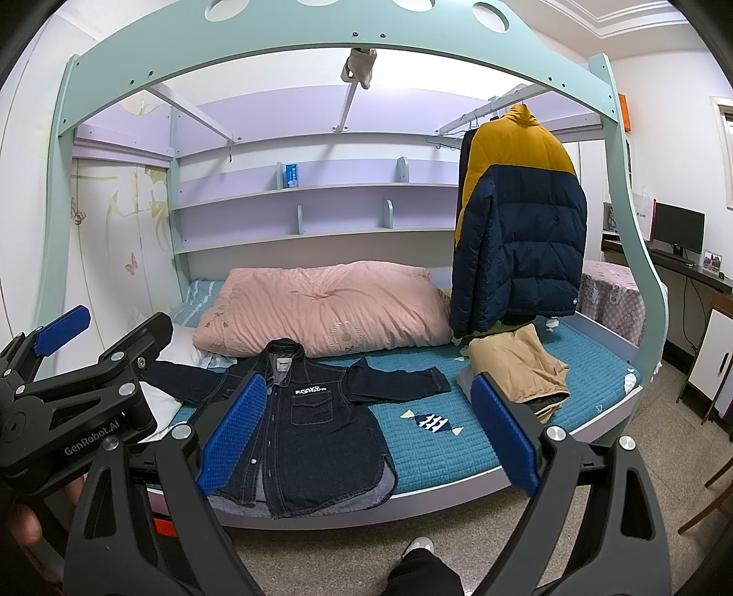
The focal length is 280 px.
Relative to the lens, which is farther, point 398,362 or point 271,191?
point 271,191

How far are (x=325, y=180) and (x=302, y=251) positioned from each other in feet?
1.32

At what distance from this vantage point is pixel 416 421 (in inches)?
27.33

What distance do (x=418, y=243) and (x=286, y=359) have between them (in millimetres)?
956

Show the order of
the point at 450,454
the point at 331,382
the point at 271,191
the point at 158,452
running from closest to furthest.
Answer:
1. the point at 158,452
2. the point at 450,454
3. the point at 331,382
4. the point at 271,191

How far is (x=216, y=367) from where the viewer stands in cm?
94.1

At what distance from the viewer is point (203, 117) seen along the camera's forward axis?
0.78 metres

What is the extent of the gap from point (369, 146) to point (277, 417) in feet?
4.48

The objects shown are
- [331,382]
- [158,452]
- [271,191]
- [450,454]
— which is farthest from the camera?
[271,191]

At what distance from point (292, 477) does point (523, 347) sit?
0.69 m

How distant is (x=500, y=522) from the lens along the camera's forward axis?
671 millimetres

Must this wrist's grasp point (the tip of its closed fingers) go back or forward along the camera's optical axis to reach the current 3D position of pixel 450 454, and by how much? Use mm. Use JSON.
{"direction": "forward", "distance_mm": 443}

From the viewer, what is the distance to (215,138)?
1197 mm

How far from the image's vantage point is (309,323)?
0.97m

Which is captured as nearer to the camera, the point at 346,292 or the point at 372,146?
the point at 346,292

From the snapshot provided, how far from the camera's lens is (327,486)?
505mm

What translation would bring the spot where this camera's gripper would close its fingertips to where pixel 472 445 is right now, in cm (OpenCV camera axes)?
(25.6, 32.0, 45.5)

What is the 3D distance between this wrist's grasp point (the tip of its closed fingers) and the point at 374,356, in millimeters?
896

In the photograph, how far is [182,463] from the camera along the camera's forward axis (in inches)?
2.47

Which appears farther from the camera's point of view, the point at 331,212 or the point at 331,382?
the point at 331,212

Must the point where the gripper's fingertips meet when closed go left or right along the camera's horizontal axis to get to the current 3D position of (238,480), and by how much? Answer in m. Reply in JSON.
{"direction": "left", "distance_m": 0.285}

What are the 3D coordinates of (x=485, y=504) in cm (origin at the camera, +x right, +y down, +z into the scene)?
(43.4, 74.6, 76.0)

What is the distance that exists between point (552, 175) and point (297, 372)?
1113 millimetres

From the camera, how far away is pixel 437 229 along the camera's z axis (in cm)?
142.9

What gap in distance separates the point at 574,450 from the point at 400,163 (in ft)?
4.93

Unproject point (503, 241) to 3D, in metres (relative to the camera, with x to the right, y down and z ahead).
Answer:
(0.440, -0.183, 0.823)

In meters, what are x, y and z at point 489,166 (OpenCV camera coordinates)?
(0.371, -0.394, 0.727)
